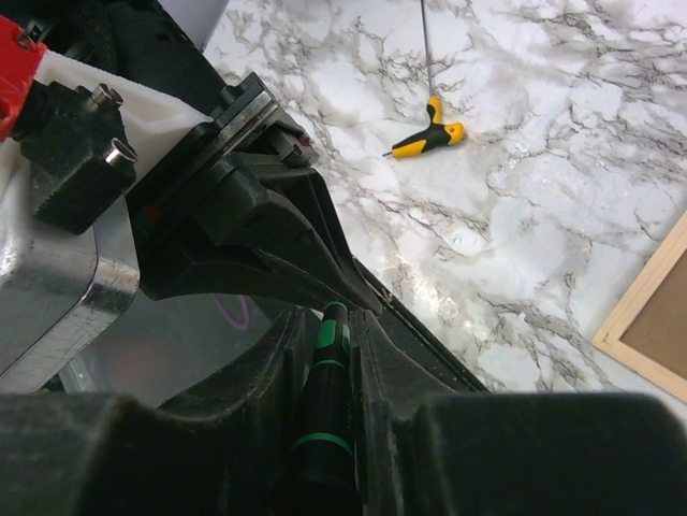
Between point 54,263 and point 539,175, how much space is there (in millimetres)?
395

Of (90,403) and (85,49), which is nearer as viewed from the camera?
(90,403)

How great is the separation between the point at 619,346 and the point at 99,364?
76.9 cm

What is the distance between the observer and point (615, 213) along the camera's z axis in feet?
1.148

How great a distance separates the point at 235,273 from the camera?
0.150m

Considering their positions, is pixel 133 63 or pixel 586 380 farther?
pixel 586 380

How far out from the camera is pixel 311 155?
0.193m

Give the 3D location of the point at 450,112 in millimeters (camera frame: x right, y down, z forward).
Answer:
(108, -153, 435)

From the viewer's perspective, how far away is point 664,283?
1.043 ft

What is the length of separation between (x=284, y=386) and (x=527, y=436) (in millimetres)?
55

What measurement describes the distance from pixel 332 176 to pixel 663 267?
13.39 inches

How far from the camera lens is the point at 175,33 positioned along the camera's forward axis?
5.95 inches

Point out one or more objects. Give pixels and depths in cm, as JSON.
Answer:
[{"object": "screwdriver", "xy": [322, 419], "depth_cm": 9.8}, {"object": "yellow-and-black T-handle key", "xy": [429, 134], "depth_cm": 42.9}]

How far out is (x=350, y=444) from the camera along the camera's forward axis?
0.096 meters

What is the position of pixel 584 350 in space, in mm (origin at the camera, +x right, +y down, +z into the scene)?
(202, 77, 354)

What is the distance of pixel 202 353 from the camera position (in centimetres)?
60.1

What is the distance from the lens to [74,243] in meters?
0.073

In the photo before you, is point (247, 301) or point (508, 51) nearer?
point (508, 51)
